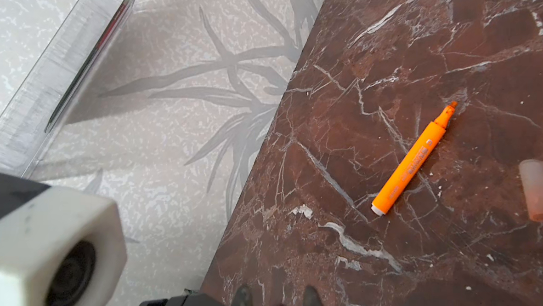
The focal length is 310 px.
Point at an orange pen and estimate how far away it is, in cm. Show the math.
Location: (432, 134)
Endpoints: (375, 212), (456, 101)
Size in the image = sqrt((456 - 375)^2 + (212 - 101)^2) = 137 px
Physical size: about 12.3 cm
Distance = focal length * physical size / size in the image = 310 * 12.3 / 137 = 27.8 cm
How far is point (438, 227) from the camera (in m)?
0.26
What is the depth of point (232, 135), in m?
0.67
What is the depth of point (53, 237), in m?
0.07
